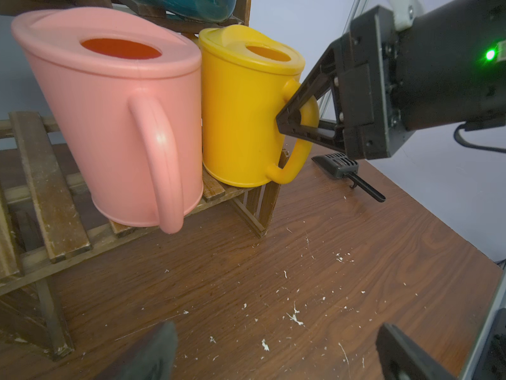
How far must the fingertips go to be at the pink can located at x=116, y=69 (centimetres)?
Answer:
Close to 13.9 cm.
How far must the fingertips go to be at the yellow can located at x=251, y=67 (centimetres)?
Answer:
Close to 17.4 cm.
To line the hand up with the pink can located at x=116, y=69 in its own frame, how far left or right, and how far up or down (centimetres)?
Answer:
You'd move 7.8 cm left and 9.7 cm up.
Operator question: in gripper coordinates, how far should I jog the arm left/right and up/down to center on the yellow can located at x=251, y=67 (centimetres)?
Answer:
It's 1.8 cm left and 10.3 cm up.
